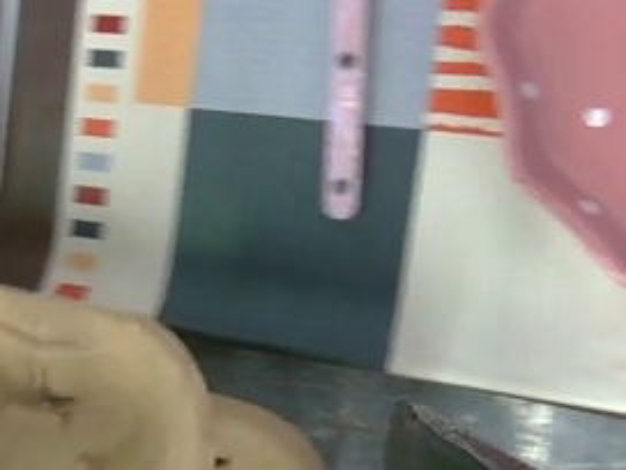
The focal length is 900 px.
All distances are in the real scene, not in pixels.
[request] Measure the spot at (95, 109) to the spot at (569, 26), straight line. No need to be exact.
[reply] approx. 7 inches
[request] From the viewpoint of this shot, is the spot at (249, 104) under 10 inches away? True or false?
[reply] false
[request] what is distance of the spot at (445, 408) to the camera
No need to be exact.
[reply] approx. 14 inches
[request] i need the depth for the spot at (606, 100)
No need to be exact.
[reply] approx. 13 inches
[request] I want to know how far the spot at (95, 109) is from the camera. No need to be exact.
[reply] approx. 14 inches
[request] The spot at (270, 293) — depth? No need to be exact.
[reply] approx. 14 inches
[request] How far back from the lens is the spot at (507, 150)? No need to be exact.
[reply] approx. 13 inches
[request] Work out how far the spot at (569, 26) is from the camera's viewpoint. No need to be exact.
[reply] approx. 13 inches
